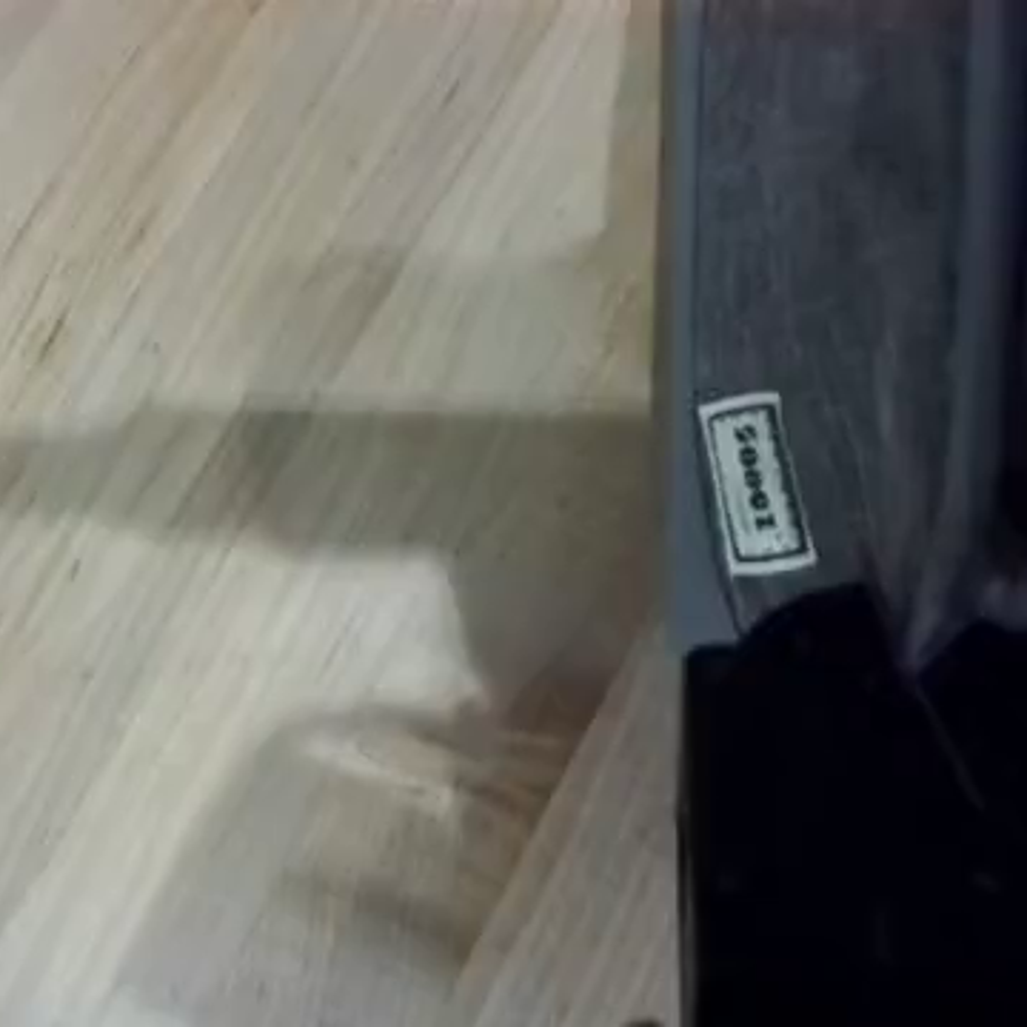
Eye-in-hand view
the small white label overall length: 34mm
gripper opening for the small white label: 15mm
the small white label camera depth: 195mm
